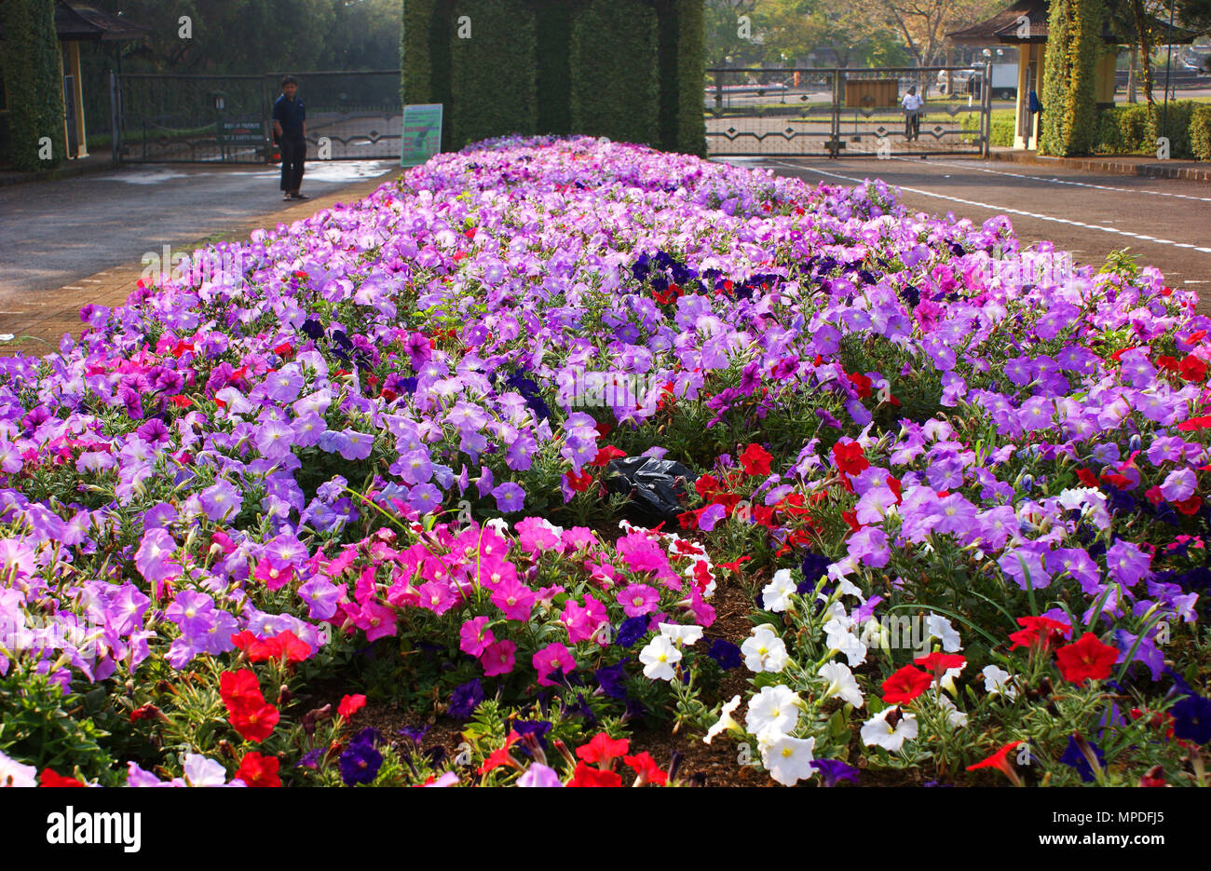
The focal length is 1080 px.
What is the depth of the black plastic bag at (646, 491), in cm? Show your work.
Edge pixels: (606, 477), (696, 477)
Physical size ≈ 26.9 cm
Size in pixels = 696 - 606 = 90 px
Distance from the camera = focal length * physical size / size in pixels = 1080 * 26.9 / 90 = 322.8 cm
